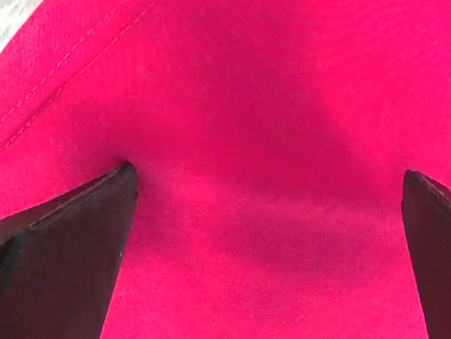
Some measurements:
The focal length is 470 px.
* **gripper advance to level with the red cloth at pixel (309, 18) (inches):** 1.4
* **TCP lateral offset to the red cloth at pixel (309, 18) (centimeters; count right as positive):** 1.3
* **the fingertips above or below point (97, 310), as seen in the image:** above
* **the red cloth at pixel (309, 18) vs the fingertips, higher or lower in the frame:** higher
